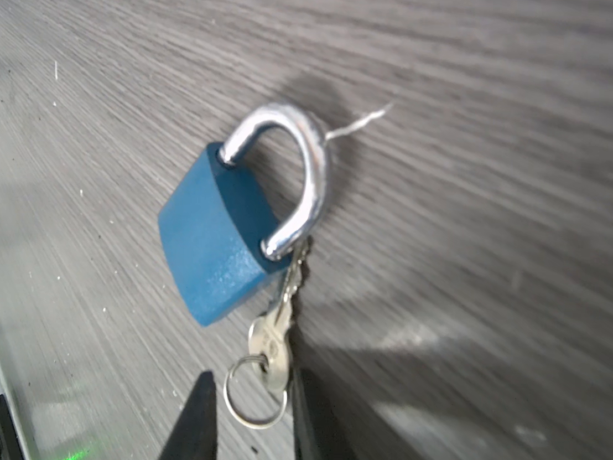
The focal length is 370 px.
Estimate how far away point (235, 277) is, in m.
0.093
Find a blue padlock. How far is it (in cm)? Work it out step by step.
Position in the image: (227, 243)
Edges: (204, 150), (288, 263)
Apparent span = sqrt((288 - 204)^2 + (263 - 150)^2) = 141 px
Real span: about 3.5 cm
Distance = focal length * real span / apparent span = 370 * 3.5 / 141 = 9.2 cm
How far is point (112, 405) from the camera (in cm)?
19.0
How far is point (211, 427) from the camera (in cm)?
7.9
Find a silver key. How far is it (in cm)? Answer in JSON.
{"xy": [267, 335], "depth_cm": 10.0}
